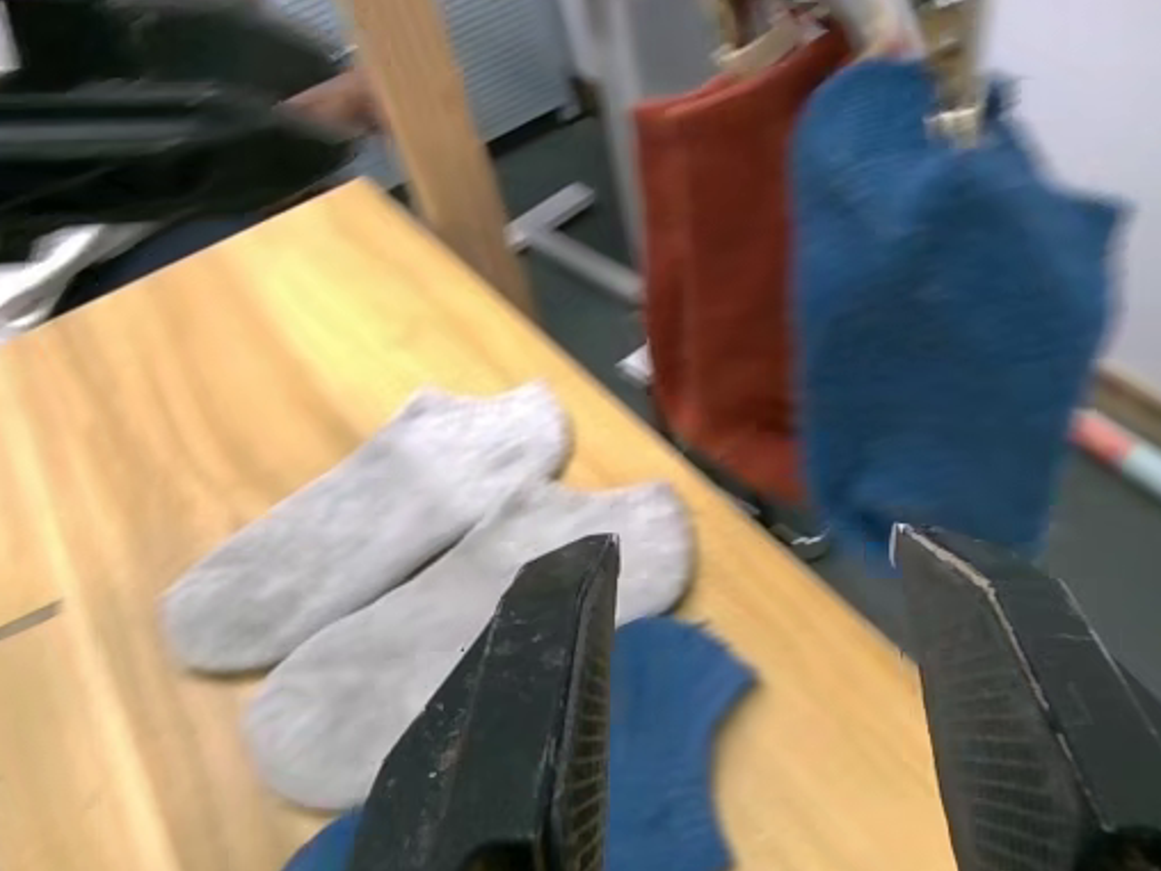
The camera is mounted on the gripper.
* **est. length of the clipped grey sock at pixel 346,538:** 19.2 centimeters
